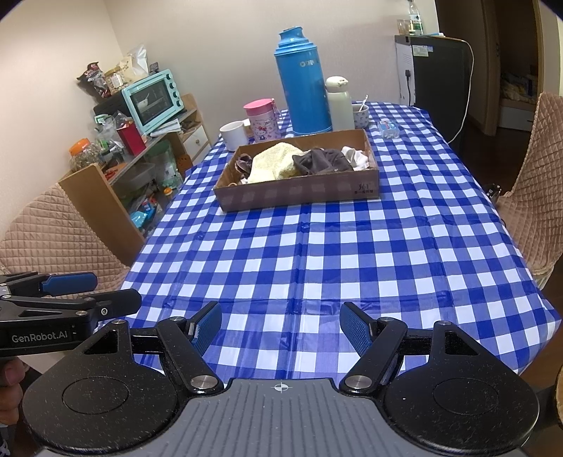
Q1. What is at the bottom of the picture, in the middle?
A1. It is a black robotic gripper with two fingers.

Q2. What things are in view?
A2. There is a checked table, a box of cloths, a blue flask, a white bottle, a pink-lidded container, a white mug, chairs, a microwave, a small black fridge and a black gripper.

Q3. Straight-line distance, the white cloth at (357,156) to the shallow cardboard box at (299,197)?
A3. 18 cm

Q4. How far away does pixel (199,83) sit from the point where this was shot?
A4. 132 cm

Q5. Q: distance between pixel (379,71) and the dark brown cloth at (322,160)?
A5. 106 cm

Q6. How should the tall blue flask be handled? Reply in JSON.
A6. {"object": "tall blue flask", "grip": "around the middle of the body", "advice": "keep it upright and move it slowly so it doesn't tip"}

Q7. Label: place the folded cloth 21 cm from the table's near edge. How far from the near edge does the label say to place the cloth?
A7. The label says to place it 21 cm from the near edge.

